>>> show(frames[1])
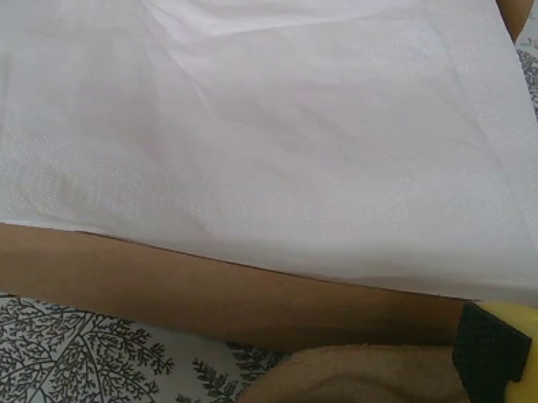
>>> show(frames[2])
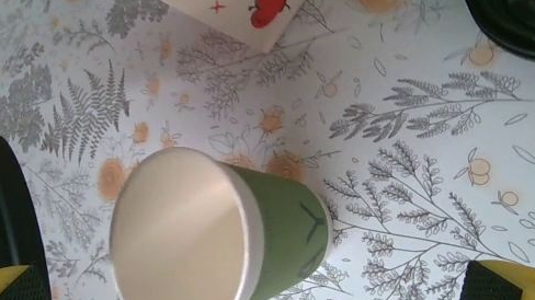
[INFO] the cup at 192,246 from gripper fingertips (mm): 143
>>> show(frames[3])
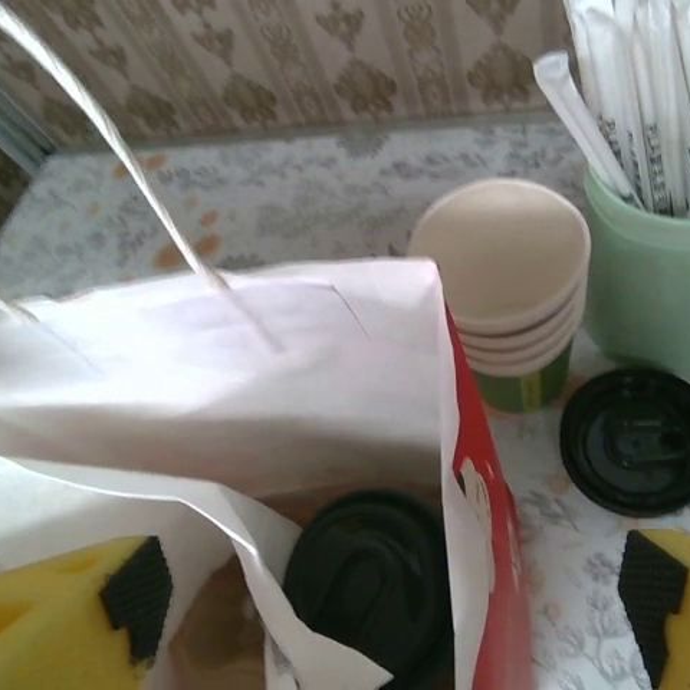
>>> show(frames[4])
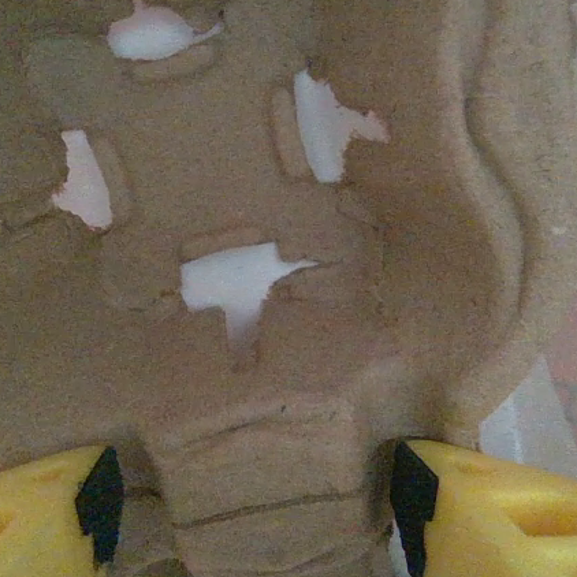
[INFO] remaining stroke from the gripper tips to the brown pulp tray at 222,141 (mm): 38
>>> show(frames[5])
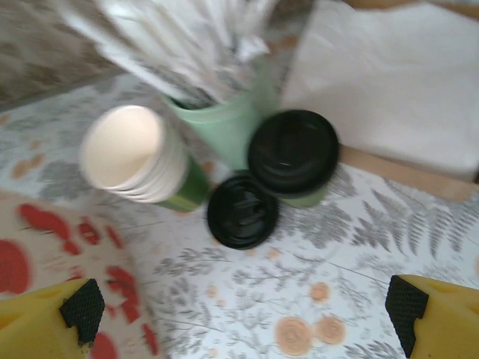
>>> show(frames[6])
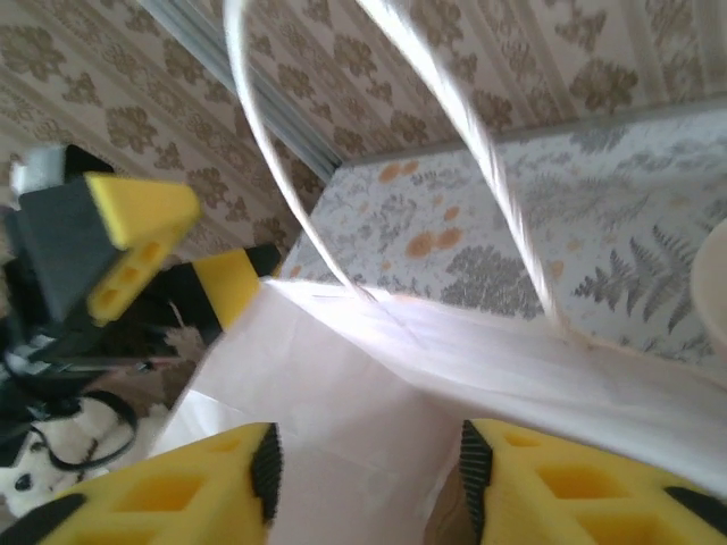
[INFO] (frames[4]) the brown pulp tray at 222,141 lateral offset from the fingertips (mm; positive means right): -7
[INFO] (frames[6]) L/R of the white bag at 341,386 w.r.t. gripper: left
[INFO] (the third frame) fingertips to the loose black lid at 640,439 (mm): 294
